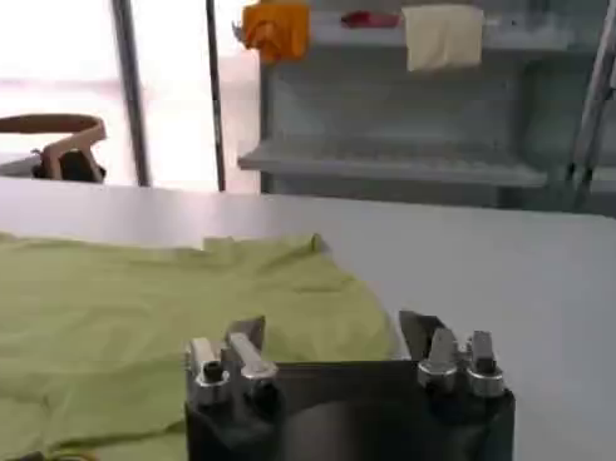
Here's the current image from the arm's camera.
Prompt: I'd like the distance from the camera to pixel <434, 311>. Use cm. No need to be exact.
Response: 39 centimetres

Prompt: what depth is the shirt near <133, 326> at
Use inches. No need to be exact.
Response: 14 inches

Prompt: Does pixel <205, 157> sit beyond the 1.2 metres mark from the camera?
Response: yes

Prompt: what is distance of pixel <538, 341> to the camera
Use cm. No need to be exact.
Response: 35 centimetres

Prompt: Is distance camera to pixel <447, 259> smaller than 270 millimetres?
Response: no

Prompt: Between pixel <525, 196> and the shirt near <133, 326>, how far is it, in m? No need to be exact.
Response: 1.39 metres

